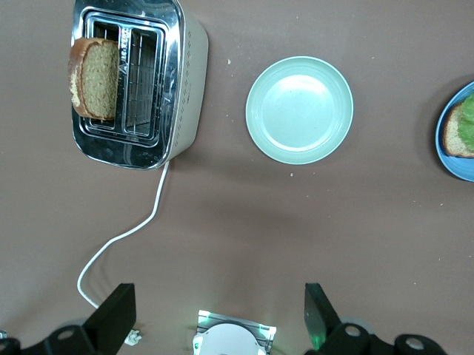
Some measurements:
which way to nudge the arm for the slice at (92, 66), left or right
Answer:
Left, no doubt.
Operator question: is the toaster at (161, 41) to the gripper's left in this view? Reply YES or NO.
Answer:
YES
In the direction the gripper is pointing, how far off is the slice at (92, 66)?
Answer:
21.7 cm or so.
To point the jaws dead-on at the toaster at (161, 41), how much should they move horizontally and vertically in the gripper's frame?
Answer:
It's 9.1 cm to the left and 22.5 cm up.
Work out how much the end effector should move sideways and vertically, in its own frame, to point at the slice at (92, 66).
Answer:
To center the slice at (92, 66) on the tool axis, the gripper moves 17.8 cm to the left and 19.0 cm up.
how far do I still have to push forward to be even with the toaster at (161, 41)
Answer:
Roughly 22.7 cm ahead of the tips.
